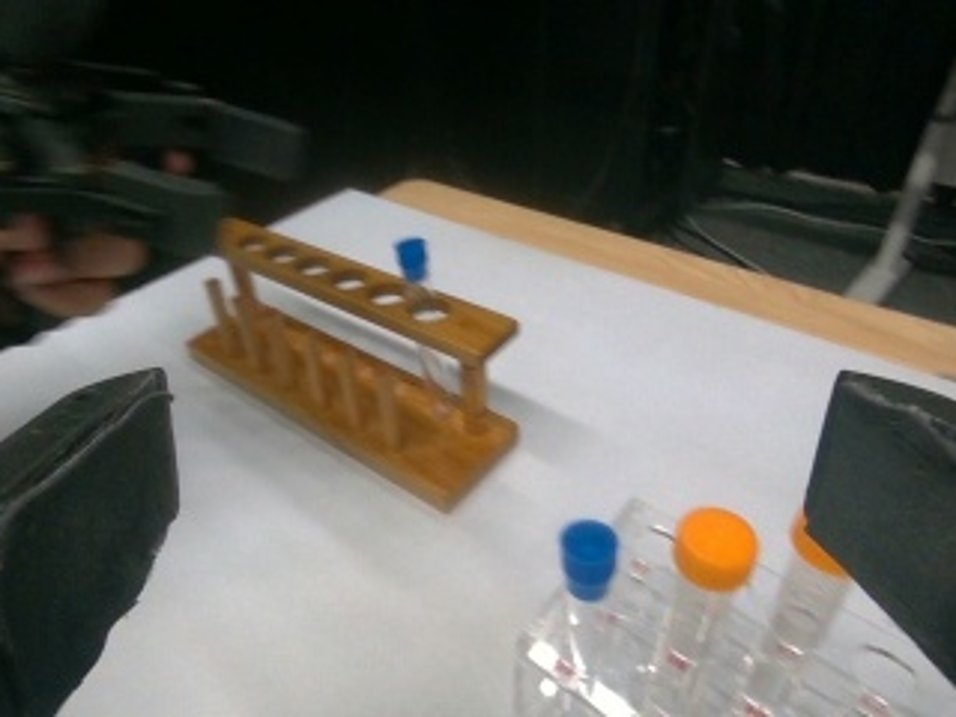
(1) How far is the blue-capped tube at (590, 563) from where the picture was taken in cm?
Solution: 17.7 cm
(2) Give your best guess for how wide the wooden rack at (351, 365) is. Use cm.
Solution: 10.2 cm
